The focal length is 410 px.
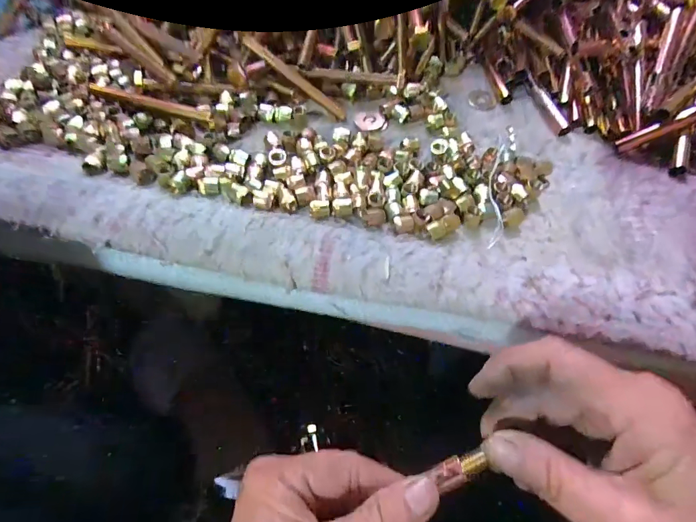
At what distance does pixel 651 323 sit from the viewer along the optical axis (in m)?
0.245

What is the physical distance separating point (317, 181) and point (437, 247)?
0.095m

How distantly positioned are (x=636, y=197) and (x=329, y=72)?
10.10 inches

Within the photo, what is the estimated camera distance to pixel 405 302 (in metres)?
0.252

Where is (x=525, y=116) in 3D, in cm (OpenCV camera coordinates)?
(15.1, -12.3, 35.3)

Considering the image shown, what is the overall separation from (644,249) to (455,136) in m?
0.154

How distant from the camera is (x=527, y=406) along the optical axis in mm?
187

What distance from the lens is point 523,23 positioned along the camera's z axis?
0.372 m

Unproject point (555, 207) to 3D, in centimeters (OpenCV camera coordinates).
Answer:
(15.2, -3.9, 30.3)

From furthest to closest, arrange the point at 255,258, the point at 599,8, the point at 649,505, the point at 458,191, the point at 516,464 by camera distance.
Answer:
1. the point at 599,8
2. the point at 458,191
3. the point at 255,258
4. the point at 516,464
5. the point at 649,505

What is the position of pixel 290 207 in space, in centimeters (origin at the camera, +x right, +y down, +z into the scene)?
(-3.9, -3.6, 28.0)

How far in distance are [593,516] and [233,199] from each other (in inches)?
9.80

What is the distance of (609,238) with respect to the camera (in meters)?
0.288

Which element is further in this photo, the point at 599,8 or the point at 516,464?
the point at 599,8

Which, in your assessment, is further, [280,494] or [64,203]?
[64,203]

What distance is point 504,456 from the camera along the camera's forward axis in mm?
173

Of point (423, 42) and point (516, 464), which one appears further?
point (423, 42)

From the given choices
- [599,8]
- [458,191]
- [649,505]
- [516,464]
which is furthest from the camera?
[599,8]

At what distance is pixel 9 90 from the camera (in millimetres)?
311

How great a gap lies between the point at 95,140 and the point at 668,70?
0.430 metres

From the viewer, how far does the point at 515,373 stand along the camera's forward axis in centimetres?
18.2

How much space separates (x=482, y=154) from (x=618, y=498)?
0.237m

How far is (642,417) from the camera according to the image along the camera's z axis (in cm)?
15.4
